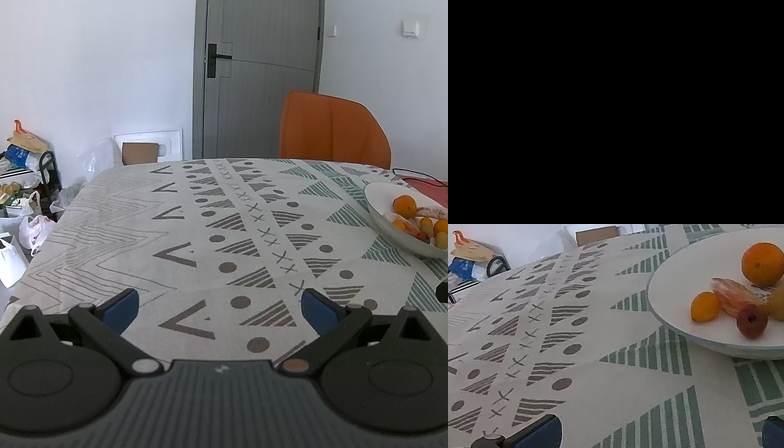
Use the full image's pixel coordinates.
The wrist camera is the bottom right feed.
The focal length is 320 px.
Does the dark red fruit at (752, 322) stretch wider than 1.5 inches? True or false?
false

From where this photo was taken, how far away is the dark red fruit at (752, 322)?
approximately 22.2 centimetres

